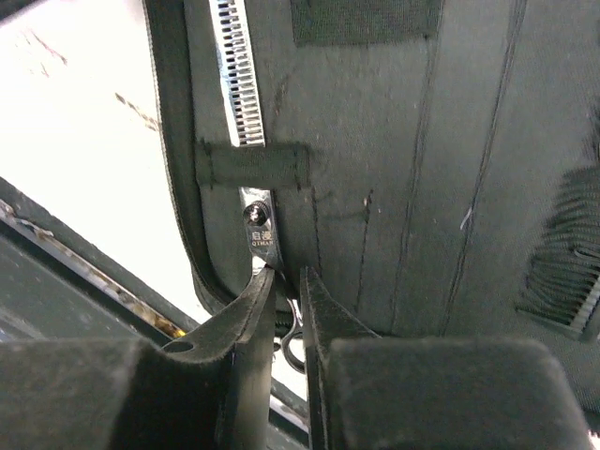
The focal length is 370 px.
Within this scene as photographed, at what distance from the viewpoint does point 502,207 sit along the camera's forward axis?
4.77 inches

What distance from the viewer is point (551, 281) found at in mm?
122

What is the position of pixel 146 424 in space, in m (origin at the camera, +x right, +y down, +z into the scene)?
(-0.016, 0.020, 0.037)

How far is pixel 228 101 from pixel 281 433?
17.6cm

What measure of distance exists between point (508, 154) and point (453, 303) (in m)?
0.06

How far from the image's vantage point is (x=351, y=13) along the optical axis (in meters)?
0.11

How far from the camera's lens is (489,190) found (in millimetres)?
121

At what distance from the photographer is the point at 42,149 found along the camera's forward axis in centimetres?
15.0

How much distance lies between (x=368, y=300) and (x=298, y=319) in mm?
30

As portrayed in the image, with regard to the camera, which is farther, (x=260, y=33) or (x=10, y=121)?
(x=10, y=121)

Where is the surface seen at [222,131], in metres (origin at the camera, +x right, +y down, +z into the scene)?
(-0.029, -0.035, 0.135)

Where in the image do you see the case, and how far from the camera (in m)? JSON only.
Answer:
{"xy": [395, 168], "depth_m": 0.128}

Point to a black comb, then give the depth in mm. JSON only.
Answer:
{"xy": [562, 281], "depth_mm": 120}

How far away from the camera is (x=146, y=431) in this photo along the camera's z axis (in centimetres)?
3.7

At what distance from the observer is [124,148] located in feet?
0.47

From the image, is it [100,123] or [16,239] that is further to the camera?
[16,239]

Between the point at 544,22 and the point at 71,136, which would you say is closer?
the point at 544,22

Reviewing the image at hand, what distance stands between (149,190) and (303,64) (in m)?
0.08

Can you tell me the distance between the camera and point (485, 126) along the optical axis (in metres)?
0.11
